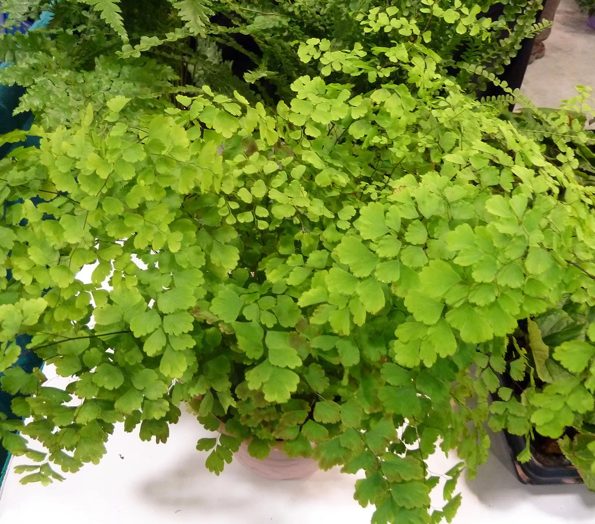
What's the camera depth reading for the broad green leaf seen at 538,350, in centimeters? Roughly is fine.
Approximately 46 centimetres.

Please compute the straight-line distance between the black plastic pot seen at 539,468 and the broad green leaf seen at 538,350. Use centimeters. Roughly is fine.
approx 14 centimetres

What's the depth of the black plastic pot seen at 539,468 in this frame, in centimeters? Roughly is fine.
53 centimetres.

